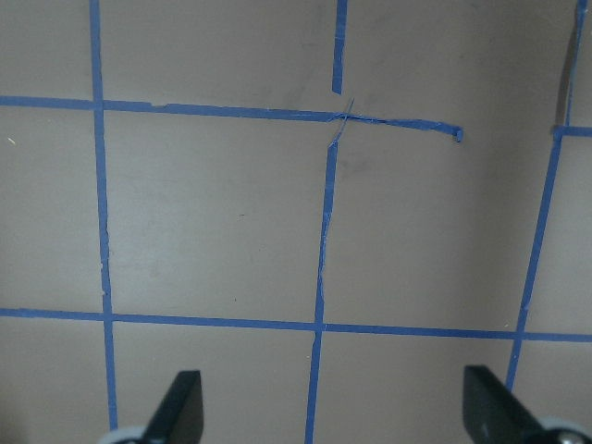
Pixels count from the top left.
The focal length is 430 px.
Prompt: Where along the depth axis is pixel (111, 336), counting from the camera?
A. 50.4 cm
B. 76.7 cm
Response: A

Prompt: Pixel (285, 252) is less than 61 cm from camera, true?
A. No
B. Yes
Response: B

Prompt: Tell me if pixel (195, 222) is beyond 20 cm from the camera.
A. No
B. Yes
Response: B

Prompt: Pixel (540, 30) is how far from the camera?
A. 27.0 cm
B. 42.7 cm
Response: B

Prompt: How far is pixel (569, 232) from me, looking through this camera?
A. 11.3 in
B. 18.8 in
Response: B

